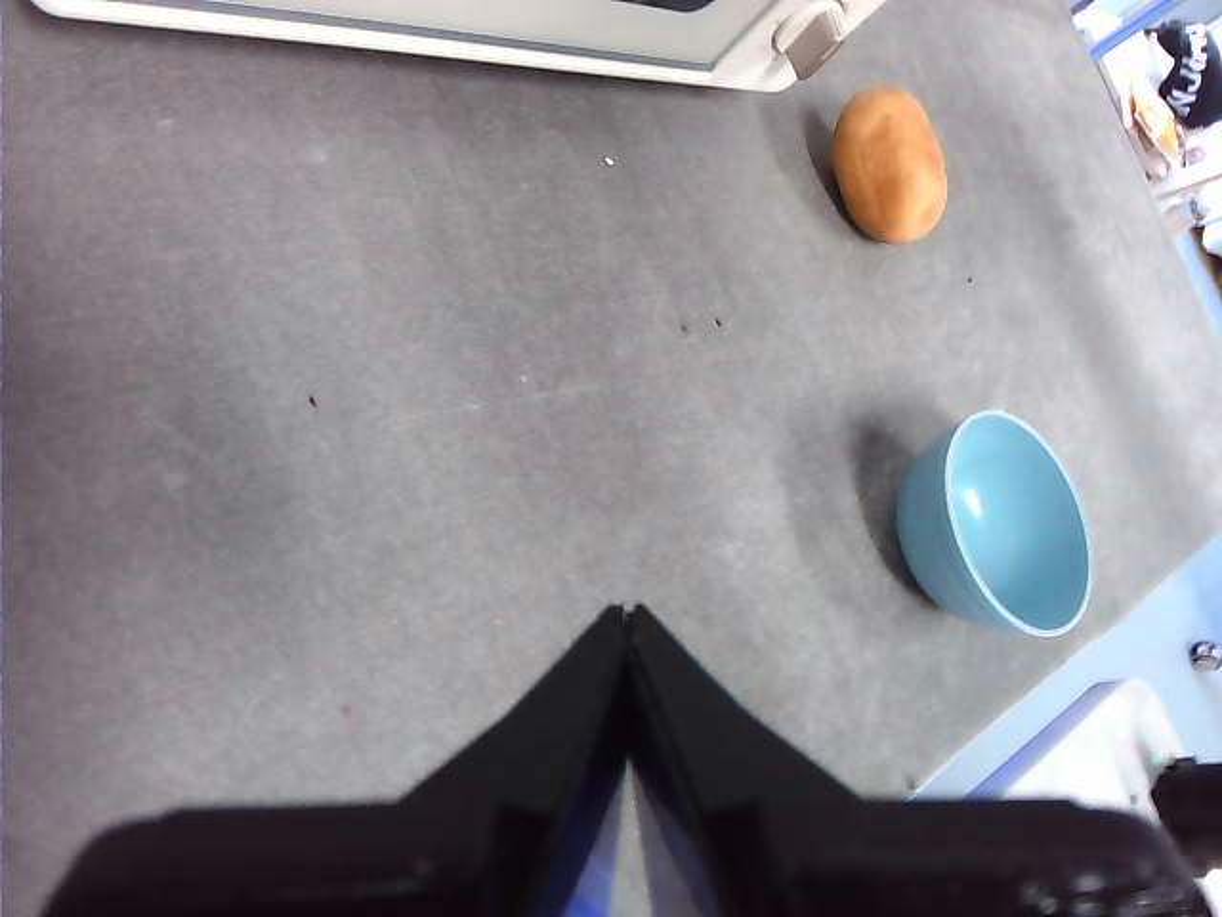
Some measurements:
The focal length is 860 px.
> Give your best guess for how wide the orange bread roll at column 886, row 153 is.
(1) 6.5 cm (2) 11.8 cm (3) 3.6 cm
1
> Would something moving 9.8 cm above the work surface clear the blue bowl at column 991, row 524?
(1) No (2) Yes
2
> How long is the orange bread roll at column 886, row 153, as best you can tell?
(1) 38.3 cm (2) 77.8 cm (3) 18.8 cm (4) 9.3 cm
4
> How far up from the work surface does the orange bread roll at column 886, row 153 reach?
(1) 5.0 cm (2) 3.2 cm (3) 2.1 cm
1
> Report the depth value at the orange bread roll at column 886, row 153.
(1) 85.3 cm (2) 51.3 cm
2
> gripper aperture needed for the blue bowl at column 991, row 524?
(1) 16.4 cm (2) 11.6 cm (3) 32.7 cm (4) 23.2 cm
2
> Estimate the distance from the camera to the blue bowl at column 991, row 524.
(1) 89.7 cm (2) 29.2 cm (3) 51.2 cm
3
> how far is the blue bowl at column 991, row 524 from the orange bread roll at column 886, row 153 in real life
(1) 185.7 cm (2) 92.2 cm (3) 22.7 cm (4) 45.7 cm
3
